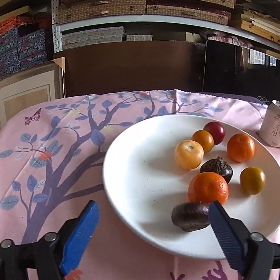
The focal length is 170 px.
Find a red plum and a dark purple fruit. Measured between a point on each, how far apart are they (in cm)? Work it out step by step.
Red plum: pixel (215, 132), depth ~ 26.5 cm
Dark purple fruit: pixel (190, 216), depth ~ 14.5 cm
Difference across the image ~ 11.8 cm
Depth difference = 26.5 - 14.5 = 12.0 cm
Total distance = sqrt(difference across the image**2 + depth difference**2) = sqrt(11.8**2 + 12.0**2) = 16.8 cm
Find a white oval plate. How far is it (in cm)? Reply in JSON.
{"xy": [145, 171], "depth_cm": 23.5}
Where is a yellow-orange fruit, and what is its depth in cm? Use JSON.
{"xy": [252, 180], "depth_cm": 18.5}
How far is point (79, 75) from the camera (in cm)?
87.5
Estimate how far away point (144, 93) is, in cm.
46.0
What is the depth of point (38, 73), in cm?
77.3
